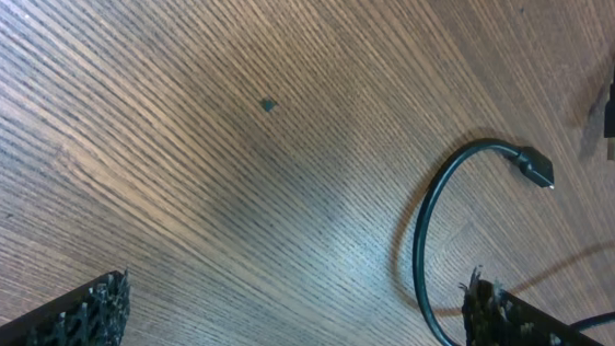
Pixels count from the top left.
point (268, 16) range from camera = 0.121 m
farther of point (265, 203) and point (582, 97) = Point (582, 97)
farthest of point (181, 335) and point (528, 169) = Point (528, 169)
distance point (81, 146) to point (268, 16) = 0.076 m
